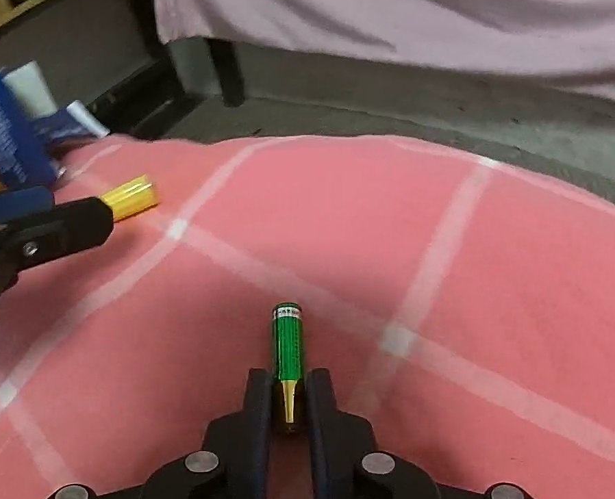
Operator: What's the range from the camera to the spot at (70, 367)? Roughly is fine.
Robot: 13 centimetres.
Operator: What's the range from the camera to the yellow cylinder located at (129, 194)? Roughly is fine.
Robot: 18 centimetres.
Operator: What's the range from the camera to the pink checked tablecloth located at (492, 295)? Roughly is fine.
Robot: 13 centimetres.
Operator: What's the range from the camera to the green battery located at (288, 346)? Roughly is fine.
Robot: 12 centimetres.
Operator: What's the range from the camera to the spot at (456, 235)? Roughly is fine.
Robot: 15 centimetres.
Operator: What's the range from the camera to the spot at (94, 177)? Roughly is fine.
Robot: 21 centimetres.
